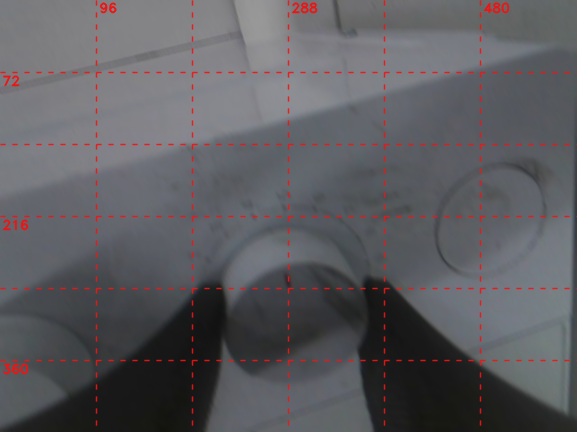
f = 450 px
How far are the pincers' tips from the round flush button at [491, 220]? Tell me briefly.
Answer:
6.7 centimeters in a straight line.
